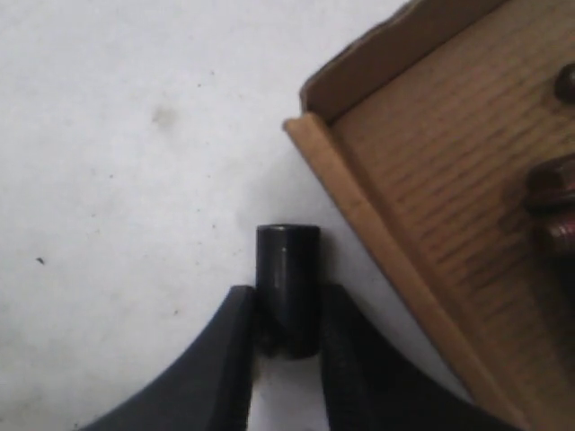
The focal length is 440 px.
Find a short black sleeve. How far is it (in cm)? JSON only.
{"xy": [287, 269], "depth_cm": 11.1}
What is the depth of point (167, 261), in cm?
12.7
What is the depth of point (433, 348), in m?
0.125
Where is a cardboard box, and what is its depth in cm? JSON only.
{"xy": [449, 153], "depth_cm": 12.4}
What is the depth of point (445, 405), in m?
0.066
